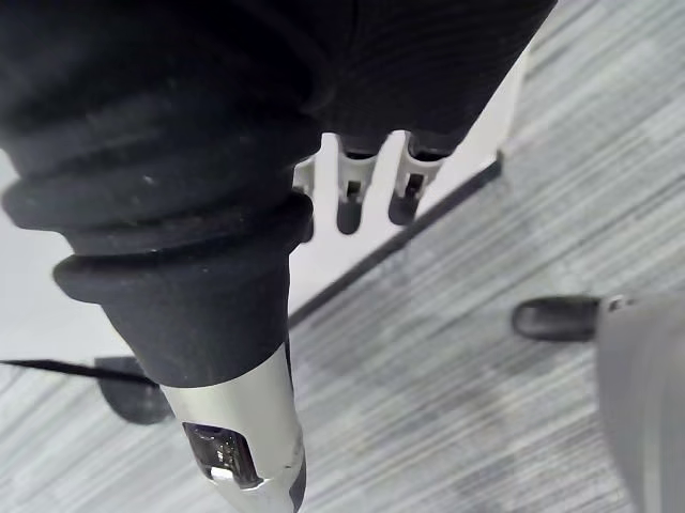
> Please report the distance between the lens and pixel (588, 164). (Unit: centimetres)
50.9 centimeters
> how far is it pixel (405, 484) to pixel (558, 207)
(Unit: centimetres)
50.3 centimeters
> How far back from the lens is pixel (405, 484), in centimetres?
51.2 centimeters
> Distance between pixel (588, 164) and pixel (324, 492) please
(Unit: centimetres)
69.1 centimeters
> How far is it from pixel (412, 354) over to pixel (682, 293), in centimetres?
38.4 centimeters
> Report the depth value at pixel (682, 293). (Unit: centimetres)
43.9 centimeters
